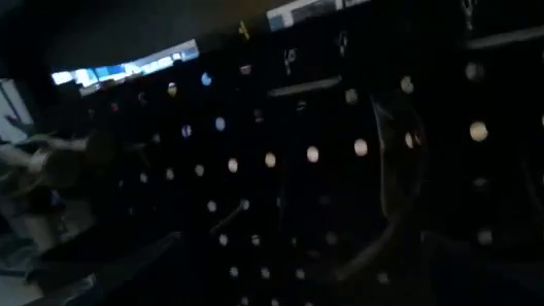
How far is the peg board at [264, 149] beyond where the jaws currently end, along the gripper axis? about 13.3 cm
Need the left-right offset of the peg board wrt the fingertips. 1.7 cm left
